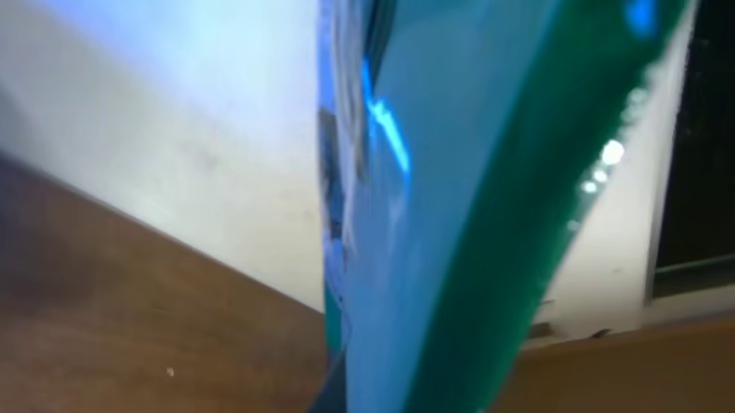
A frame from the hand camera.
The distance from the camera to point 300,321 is 19.9 inches.
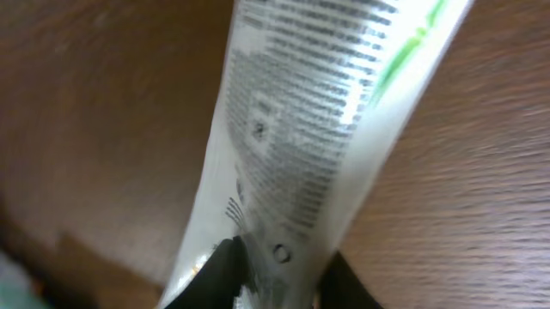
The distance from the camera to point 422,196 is 3.8 inches.
